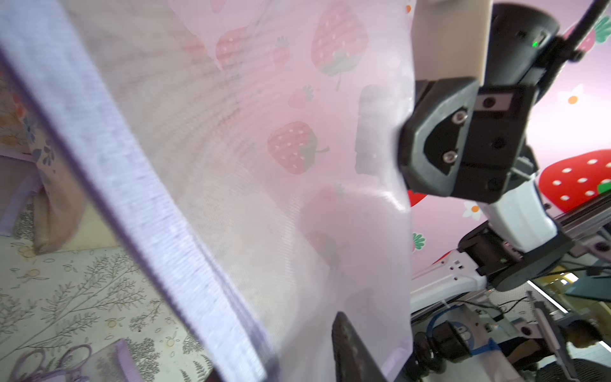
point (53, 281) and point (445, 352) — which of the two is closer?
point (53, 281)

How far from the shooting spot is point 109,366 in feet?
0.762

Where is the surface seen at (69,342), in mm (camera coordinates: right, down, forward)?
(-241, 142, 224)

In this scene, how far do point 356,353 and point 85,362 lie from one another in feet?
1.014

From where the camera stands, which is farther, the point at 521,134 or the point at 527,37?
the point at 527,37

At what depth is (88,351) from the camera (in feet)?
0.752

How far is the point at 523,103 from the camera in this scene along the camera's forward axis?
0.115m

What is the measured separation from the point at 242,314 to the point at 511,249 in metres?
0.445

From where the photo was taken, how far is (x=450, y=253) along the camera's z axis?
1.350ft

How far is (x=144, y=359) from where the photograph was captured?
255 millimetres

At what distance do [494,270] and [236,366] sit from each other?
0.453 meters

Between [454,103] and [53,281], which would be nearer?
[454,103]

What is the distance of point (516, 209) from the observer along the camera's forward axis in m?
0.275

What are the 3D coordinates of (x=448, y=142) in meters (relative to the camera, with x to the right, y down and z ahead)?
(0.082, -0.028, 0.116)

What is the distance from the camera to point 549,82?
156mm

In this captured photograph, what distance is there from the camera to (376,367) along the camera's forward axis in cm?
6.5

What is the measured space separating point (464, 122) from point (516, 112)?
0.110ft

